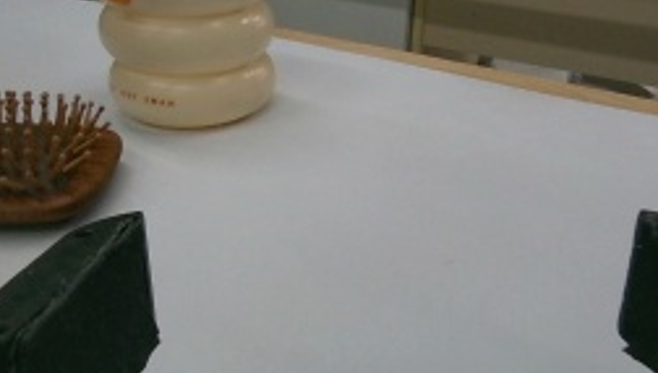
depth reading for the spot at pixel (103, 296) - 7.8 centimeters
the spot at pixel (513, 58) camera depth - 144.2 centimeters
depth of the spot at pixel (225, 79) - 32.7 centimeters
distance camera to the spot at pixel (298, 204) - 26.7 centimeters
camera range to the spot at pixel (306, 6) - 163.3 centimeters
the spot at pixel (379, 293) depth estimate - 21.2 centimeters
